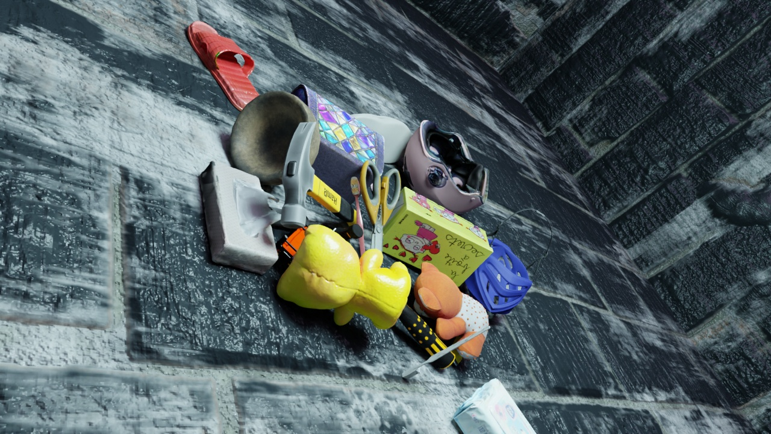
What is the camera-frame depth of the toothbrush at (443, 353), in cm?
85.4
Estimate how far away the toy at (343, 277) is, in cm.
83.0
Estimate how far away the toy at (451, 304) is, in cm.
104.7
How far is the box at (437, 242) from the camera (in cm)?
113.6
